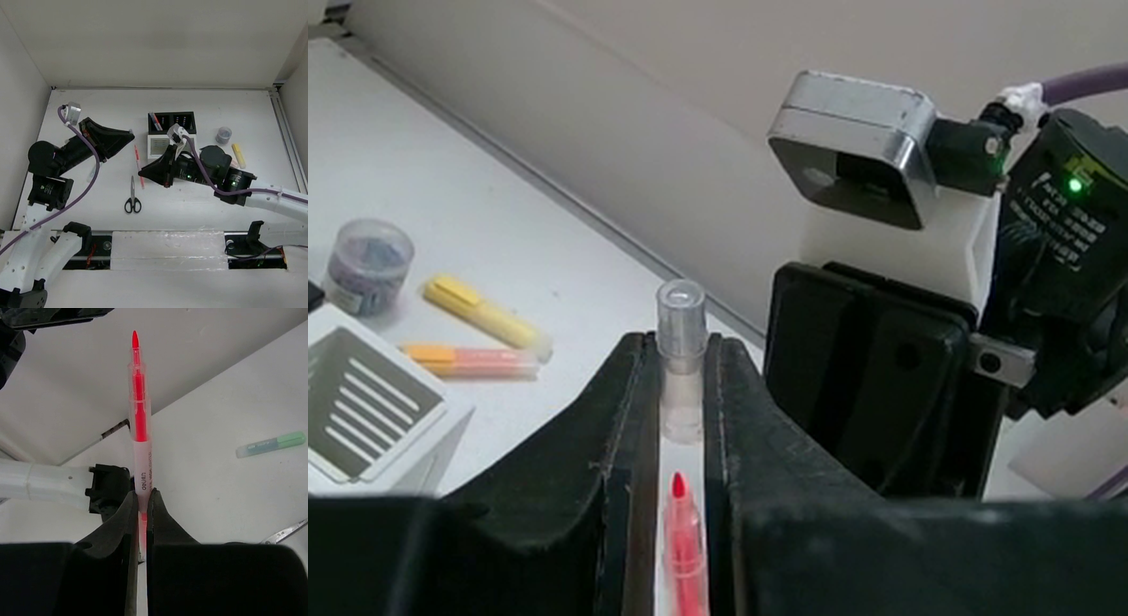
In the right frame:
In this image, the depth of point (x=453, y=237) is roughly 78 cm.
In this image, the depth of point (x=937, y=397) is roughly 22 cm.
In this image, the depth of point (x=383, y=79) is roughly 90 cm.
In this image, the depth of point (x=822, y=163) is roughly 22 cm.
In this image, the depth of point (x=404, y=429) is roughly 49 cm.
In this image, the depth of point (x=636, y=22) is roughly 87 cm.
